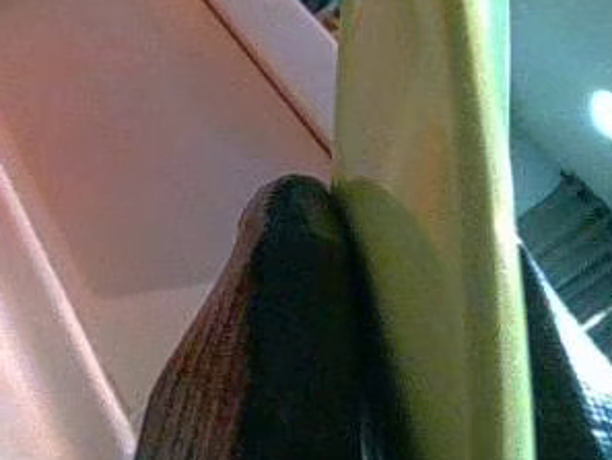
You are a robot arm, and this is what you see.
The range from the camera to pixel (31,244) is 44.9 centimeters.
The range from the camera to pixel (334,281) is 7.6 centimeters.
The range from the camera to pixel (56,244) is 44.9 centimeters.
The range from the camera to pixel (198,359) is 7.0 centimeters.
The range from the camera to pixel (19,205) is 46.0 centimeters.
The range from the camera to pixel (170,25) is 46.8 centimeters.
